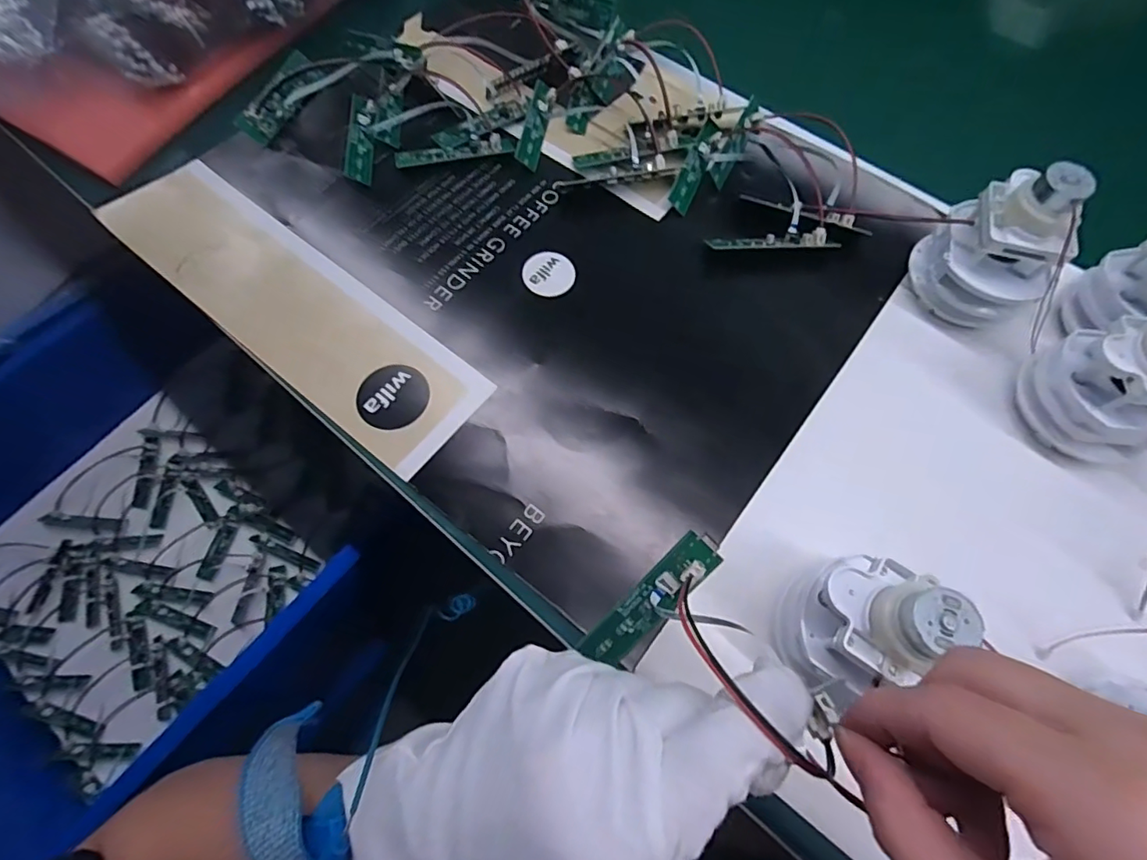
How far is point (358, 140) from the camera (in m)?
0.385
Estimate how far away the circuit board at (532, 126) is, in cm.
39.5
